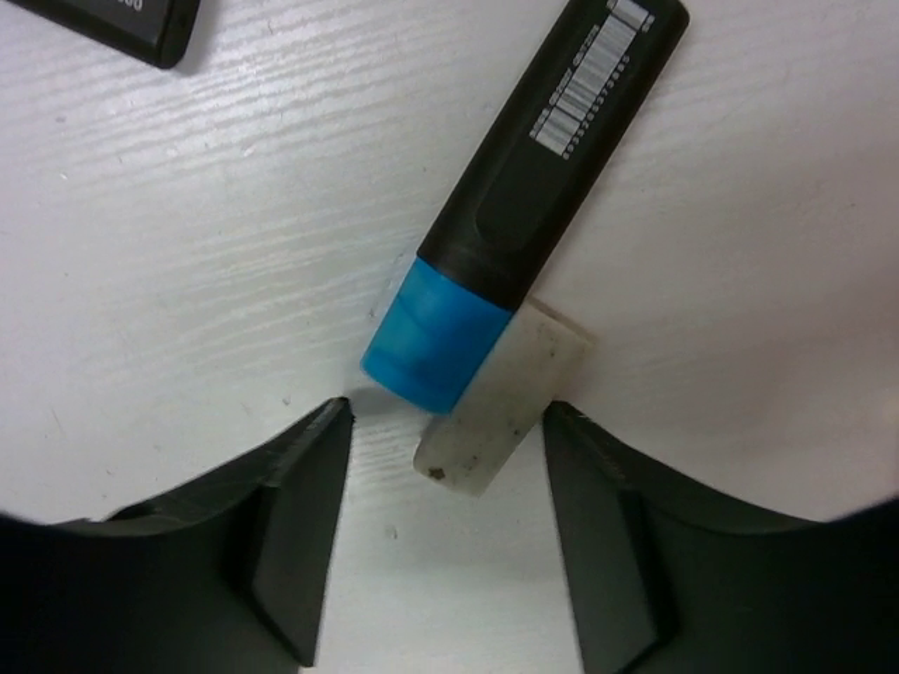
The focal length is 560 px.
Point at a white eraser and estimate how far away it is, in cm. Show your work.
Position in the image: (541, 350)
Edges: (438, 482), (565, 318)
Span in the image = √((565 - 438)² + (482 - 318)²) = 207 px
Real span ≈ 5.5 cm
Depth = focal length · real span / span in the image = 560 · 5.5 / 207 = 14.9 cm
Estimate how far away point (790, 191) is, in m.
0.13
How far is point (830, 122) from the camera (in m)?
0.12
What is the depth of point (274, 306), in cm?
14.5
